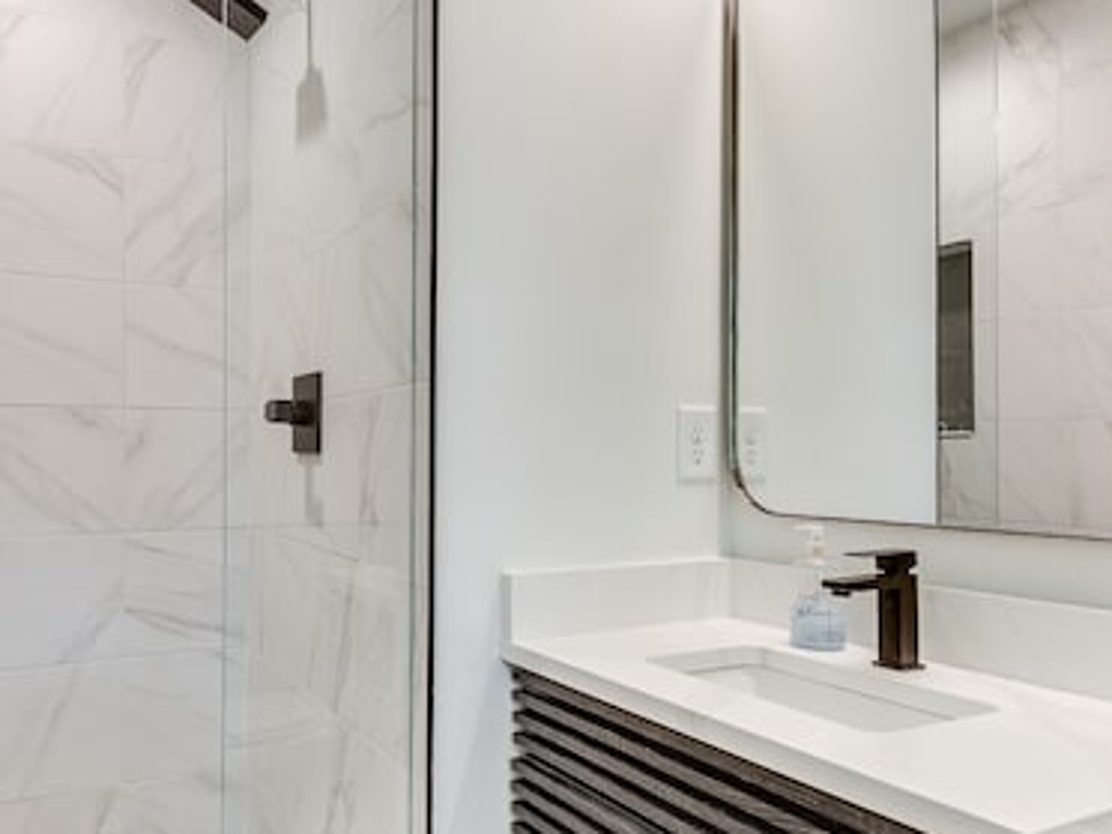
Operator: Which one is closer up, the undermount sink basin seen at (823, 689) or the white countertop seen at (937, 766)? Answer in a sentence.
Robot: In the comparison between the undermount sink basin seen at (823, 689) and the white countertop seen at (937, 766), the closer to the camera is the white countertop.
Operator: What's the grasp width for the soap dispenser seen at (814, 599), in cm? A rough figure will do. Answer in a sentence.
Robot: The soap dispenser seen at (814, 599) measures 6 cm across.
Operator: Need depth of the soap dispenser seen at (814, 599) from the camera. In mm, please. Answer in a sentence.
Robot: The estimated depth of the soap dispenser seen at (814, 599) from the camera is 1466 mm.
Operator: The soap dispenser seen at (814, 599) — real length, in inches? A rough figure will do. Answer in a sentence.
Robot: Lengthwise, the soap dispenser seen at (814, 599) comes in at around 7 in.
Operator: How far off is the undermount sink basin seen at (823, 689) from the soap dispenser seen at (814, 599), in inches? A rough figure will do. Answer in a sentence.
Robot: The 3D distance between the soap dispenser seen at (814, 599) and the undermount sink basin seen at (823, 689) comes to 5 in.
